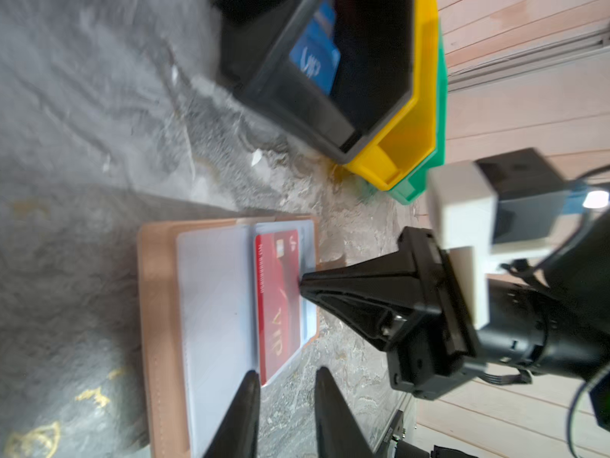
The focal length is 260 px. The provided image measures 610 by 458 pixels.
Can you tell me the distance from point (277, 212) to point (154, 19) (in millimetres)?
117

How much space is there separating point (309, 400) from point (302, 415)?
1.4 centimetres

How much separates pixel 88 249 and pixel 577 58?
3.093ft

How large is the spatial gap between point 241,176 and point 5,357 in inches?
4.79

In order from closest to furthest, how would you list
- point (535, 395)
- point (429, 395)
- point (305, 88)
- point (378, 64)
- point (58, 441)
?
point (58, 441) → point (305, 88) → point (429, 395) → point (378, 64) → point (535, 395)

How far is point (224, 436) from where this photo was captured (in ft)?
0.203

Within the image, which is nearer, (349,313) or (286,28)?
(286,28)

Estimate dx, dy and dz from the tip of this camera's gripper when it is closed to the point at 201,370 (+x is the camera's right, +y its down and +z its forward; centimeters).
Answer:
(-4.0, 0.8, 2.1)

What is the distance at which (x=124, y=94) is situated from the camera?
0.102 m

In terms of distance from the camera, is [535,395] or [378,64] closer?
[378,64]

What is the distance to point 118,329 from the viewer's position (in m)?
0.100

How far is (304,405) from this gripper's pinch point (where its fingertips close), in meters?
0.162

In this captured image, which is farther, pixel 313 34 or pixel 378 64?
pixel 378 64

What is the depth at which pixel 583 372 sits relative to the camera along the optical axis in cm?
18.5

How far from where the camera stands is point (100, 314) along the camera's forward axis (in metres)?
0.095

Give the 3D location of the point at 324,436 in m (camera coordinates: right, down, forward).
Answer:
(0.005, 0.053, 0.069)

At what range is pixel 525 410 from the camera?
2.046 feet

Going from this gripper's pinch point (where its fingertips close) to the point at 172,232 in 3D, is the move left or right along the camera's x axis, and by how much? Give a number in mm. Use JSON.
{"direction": "left", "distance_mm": 47}

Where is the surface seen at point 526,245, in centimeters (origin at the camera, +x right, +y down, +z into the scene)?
(10.1, 0.8, 12.6)

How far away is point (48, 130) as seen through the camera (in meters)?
0.082

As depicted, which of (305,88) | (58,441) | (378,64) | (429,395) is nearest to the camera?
(58,441)

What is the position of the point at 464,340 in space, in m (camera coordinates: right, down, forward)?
(0.093, 0.062, 0.157)

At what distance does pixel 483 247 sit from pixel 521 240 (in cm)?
1.5

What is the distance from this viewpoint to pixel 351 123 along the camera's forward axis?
18.8 centimetres

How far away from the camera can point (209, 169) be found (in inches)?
5.42

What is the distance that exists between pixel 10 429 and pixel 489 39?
87.1cm

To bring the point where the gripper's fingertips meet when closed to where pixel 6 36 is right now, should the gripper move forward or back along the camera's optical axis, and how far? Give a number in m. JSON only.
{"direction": "back", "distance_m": 0.018}
